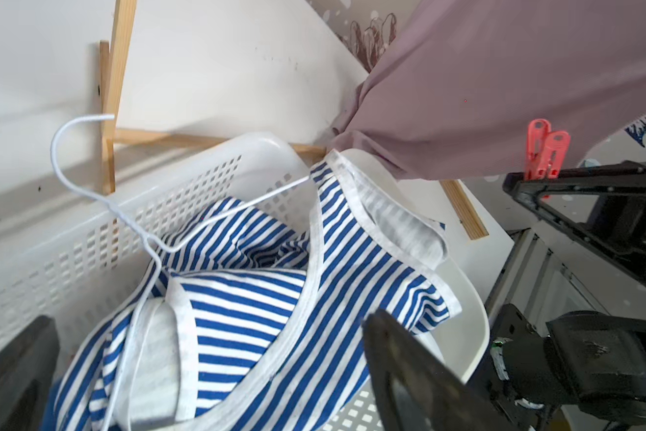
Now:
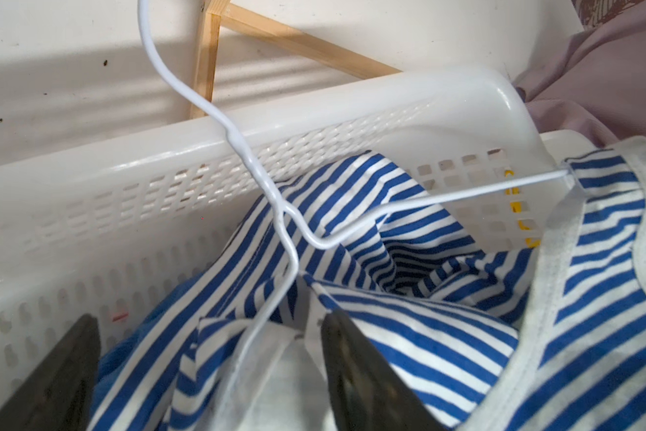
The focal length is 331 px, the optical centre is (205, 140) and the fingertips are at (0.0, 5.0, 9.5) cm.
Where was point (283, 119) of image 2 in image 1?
[145, 189]
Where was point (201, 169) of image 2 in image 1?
[102, 231]
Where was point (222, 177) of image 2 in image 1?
[122, 236]
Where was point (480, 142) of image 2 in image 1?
[279, 172]
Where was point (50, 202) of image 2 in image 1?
[4, 280]
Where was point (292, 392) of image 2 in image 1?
[166, 327]
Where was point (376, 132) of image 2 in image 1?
[219, 184]
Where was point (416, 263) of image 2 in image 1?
[269, 258]
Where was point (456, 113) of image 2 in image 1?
[260, 159]
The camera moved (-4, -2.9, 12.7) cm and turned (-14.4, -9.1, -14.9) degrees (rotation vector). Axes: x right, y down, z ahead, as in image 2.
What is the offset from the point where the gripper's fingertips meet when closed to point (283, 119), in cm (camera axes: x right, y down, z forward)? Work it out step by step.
Same point in image 1: (145, 189)
Lens distortion: small
Without the rotation = (145, 189) rotated by (14.4, 9.1, 14.9) degrees = (198, 96)
Disparity in x = 198 - 283 = -85 px
Pixels from centre = 198 - 205 = -7 px
Depth = (focal length · move right - pixels from centre · move ahead) / disparity = (331 · (-4) - (-7) · 12.7) / (-85) = (-1324 - (-88.9)) / (-85) = -1235.1 / (-85) = 14.5 cm
Right of the camera = (x - centre x) · depth / focal length = (283 - 205) · 14.5 / 331 = 3.4 cm
Down from the camera = (y - centre y) · depth / focal length = (119 - 140) · 14.5 / 331 = -0.9 cm
Offset = (right, down, depth) - fingertips = (3.4, -0.9, 14.5) - (0.0, 5.0, 9.5) = (3.4, -5.9, 5.0) cm
Would closing now pinch that exact spot? no
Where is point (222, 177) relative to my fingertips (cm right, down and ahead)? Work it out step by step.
Same point in image 1: (122, 236)
Lens distortion: small
Without the rotation = (122, 236) rotated by (14.4, 9.1, 14.9) degrees = (168, 133)
Disparity in x = 168 - 222 = -54 px
Pixels from centre = 168 - 205 = -37 px
Depth = (focal length · move right - pixels from centre · move ahead) / disparity = (331 · (-4) - (-37) · 12.7) / (-54) = (-1324 - (-469.9)) / (-54) = -854.1 / (-54) = 15.8 cm
Right of the camera = (x - centre x) · depth / focal length = (222 - 205) · 15.8 / 331 = 0.8 cm
Down from the camera = (y - centre y) · depth / focal length = (177 - 140) · 15.8 / 331 = 1.8 cm
Offset = (right, down, depth) - fingertips = (0.8, 1.8, 15.8) - (0.0, 5.0, 9.5) = (0.8, -3.2, 6.3) cm
Would closing now pinch that exact spot? no
